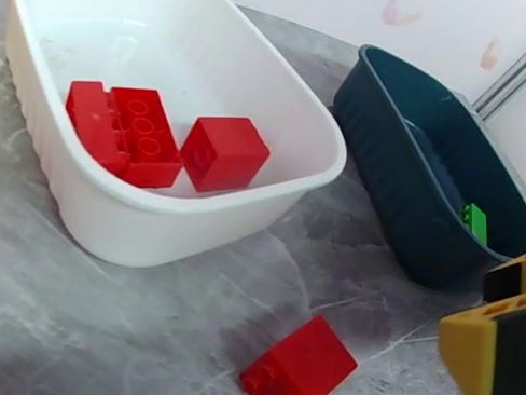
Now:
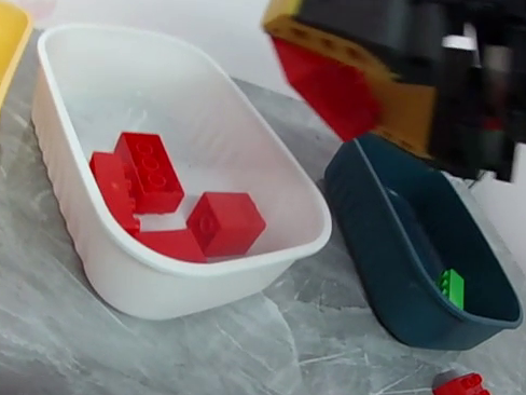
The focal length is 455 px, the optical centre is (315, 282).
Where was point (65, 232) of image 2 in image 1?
[39, 173]
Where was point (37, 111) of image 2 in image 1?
[10, 47]
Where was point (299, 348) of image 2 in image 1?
[309, 291]
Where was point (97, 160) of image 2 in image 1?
[76, 90]
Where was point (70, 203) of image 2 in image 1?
[42, 139]
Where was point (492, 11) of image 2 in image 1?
moved
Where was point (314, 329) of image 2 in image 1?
[326, 270]
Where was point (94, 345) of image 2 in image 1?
[73, 302]
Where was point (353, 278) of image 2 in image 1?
[367, 213]
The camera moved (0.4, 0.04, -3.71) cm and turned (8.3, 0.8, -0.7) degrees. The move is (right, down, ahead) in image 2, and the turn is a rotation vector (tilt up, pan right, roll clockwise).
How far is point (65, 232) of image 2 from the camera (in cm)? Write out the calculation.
Match in image 1: (39, 173)
Lens distortion: too large to triangulate
Estimated depth ≈ 24.2 cm
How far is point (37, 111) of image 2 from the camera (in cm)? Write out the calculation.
Match in image 1: (10, 47)
Lens distortion: too large to triangulate
Estimated depth ≈ 24.6 cm
